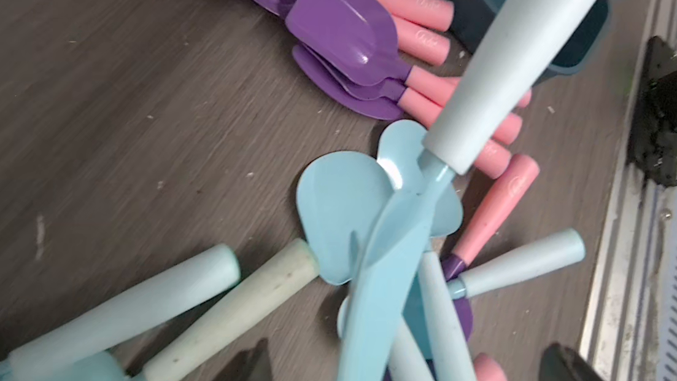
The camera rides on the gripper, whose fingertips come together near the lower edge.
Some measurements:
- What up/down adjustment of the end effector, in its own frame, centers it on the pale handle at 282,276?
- Down 8.4 cm.
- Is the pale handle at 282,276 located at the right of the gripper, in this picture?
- no
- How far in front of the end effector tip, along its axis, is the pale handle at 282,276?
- About 11.6 cm.
